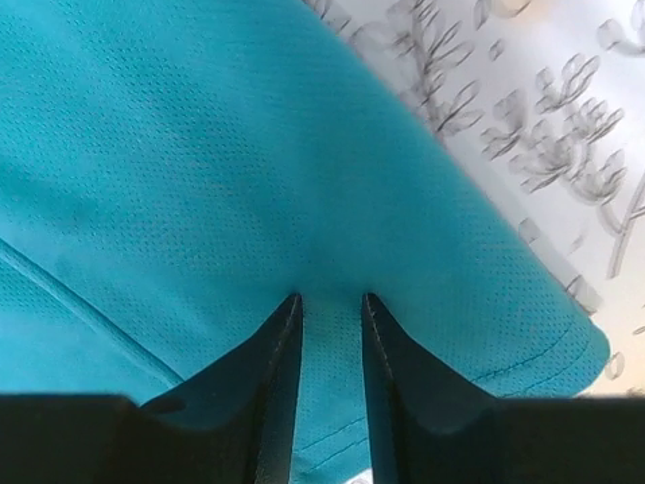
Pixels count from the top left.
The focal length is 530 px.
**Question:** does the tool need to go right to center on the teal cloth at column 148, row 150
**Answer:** no

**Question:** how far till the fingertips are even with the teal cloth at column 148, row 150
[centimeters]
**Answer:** 1.9

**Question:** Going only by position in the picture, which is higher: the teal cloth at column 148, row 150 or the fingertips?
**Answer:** the teal cloth at column 148, row 150

